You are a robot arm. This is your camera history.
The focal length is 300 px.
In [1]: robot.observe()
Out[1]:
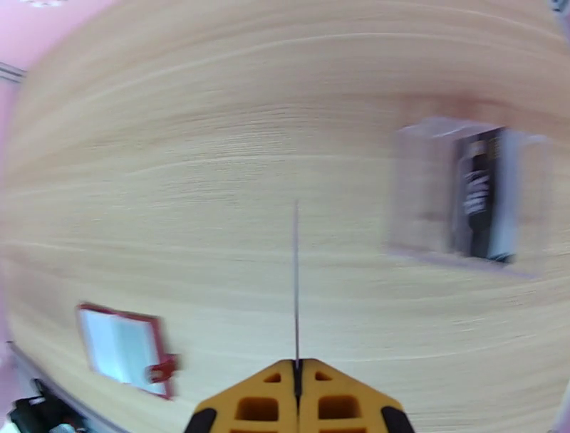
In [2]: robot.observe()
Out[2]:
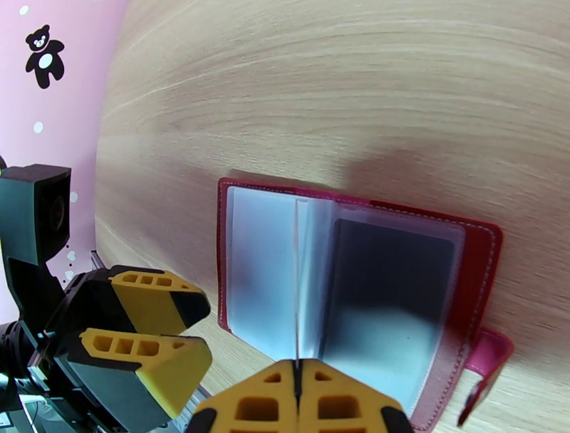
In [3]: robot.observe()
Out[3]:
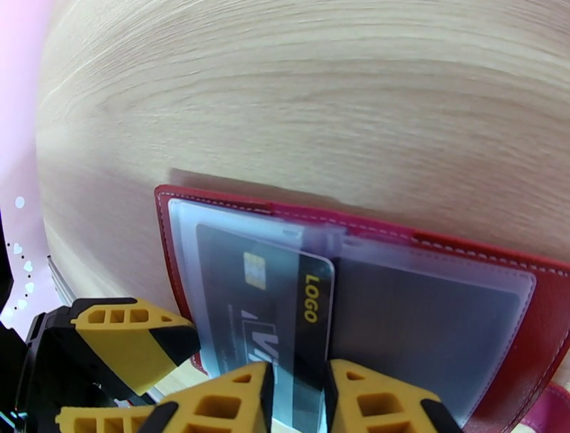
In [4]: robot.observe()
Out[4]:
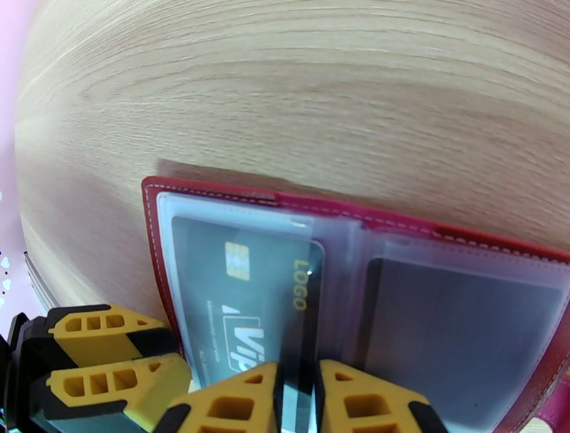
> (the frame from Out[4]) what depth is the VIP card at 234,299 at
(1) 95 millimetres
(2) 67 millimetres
1
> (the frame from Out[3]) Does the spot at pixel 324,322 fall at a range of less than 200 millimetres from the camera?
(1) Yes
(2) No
1
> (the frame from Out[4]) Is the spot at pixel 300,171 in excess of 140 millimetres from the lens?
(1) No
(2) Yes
1
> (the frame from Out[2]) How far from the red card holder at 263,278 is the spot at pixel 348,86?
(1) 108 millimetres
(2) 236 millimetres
1
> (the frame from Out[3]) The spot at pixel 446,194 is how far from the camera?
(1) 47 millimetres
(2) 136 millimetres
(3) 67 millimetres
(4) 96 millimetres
3
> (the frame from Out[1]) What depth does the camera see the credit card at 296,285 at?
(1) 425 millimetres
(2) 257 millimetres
2
